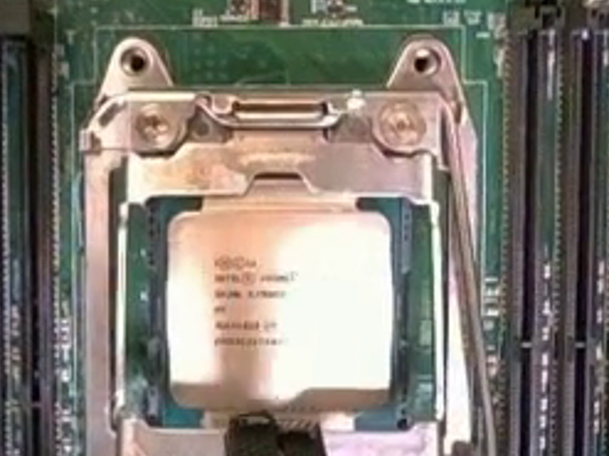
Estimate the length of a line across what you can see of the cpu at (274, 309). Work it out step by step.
True size ~ 4.4 cm
Edge pixels: (163, 309), (395, 309)
Apparent size = 395 - 163 = 232 px
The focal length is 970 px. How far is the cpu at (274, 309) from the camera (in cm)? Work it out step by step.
Distance = focal length * true size / apparent size = 970 * 4.4 / 232 = 18.4 cm
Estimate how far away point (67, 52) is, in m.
0.192
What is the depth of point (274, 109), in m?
0.184
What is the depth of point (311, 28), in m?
0.189
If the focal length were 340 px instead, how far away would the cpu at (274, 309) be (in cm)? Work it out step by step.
Distance = focal length * true size / apparent size = 340 * 4.4 / 232 = 6.4 cm
